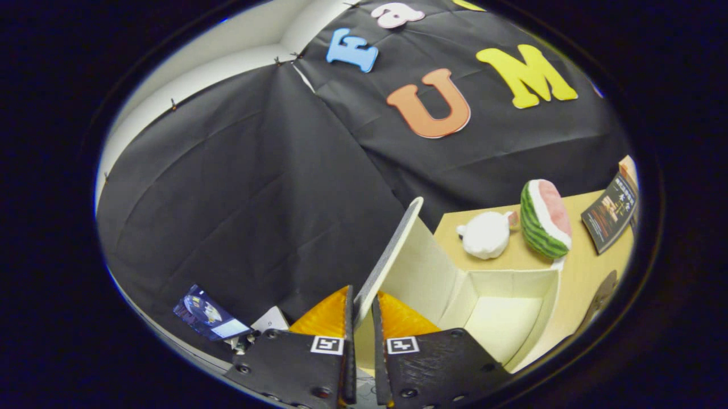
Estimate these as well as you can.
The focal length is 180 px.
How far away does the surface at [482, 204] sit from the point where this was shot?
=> 0.733 meters.
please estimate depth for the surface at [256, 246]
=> 0.706 meters.
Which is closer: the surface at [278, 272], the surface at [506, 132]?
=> The surface at [506, 132].
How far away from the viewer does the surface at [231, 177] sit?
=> 0.640 meters.
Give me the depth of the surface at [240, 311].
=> 0.650 meters.
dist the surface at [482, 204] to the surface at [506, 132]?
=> 0.399 meters.
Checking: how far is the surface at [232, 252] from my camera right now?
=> 0.650 meters.
